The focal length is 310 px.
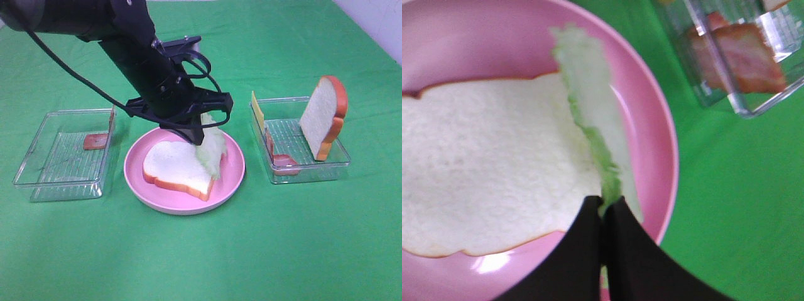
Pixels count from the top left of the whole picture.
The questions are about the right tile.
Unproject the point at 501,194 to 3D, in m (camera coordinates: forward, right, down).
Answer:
(0.176, -0.057, 0.033)

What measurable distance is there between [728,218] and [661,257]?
0.212 meters

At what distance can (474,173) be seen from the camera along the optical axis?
171mm

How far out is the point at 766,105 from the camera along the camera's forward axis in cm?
20.7

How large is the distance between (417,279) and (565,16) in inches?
6.83

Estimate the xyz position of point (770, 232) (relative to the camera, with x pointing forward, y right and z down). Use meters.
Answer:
(0.279, 0.150, 0.086)

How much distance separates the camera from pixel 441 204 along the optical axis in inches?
6.59

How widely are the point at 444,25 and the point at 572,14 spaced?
7.1 centimetres

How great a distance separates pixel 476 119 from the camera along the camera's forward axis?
16.9cm

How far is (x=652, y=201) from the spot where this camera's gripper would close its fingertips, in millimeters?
102

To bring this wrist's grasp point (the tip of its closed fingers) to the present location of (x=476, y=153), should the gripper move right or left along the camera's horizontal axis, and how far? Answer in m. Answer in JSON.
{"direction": "left", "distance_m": 0.069}

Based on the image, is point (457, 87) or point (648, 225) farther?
point (648, 225)

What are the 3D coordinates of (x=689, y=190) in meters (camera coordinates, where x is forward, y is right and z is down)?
(0.249, 0.070, 0.044)

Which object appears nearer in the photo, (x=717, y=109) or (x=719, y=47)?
(x=719, y=47)

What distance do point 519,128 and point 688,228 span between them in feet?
0.525

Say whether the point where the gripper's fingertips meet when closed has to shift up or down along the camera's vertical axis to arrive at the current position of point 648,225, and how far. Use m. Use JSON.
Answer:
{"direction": "down", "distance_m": 0.029}

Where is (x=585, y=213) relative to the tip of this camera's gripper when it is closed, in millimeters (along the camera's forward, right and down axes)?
(-20, -5, -7)

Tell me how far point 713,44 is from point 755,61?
33mm

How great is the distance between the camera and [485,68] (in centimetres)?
18.9

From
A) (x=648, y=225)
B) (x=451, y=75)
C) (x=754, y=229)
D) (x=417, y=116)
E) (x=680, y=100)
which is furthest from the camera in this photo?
(x=754, y=229)

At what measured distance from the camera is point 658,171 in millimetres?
215

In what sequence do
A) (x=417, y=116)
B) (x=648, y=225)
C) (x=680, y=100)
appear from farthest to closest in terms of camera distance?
(x=680, y=100)
(x=648, y=225)
(x=417, y=116)

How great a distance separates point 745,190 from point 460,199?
8.78 inches

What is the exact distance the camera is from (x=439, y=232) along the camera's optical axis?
0.554ft

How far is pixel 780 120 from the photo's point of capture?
277mm

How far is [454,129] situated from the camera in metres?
0.167
